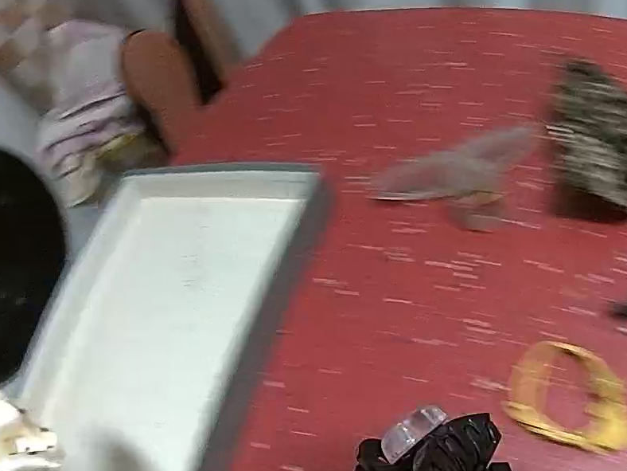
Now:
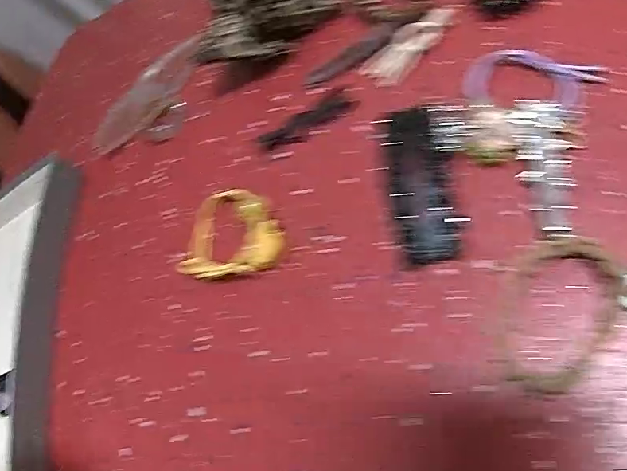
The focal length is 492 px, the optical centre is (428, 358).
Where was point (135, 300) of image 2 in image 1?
[413, 405]
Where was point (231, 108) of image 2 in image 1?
[567, 239]
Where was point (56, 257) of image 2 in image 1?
[287, 290]
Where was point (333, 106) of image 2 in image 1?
out of view
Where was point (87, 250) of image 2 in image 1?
[334, 303]
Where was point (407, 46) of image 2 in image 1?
out of view
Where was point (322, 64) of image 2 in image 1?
out of view
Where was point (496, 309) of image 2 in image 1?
out of view
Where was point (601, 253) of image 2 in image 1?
out of view
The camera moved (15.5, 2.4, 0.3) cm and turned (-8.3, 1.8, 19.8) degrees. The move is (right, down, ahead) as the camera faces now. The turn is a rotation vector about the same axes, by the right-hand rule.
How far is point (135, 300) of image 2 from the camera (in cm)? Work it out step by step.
Match in image 1: (413, 405)
Lens distortion: too large to triangulate
Depth by eye ~ 24.5 cm
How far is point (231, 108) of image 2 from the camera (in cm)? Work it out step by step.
Match in image 1: (567, 239)
Lens distortion: too large to triangulate
Depth by eye ~ 25.0 cm
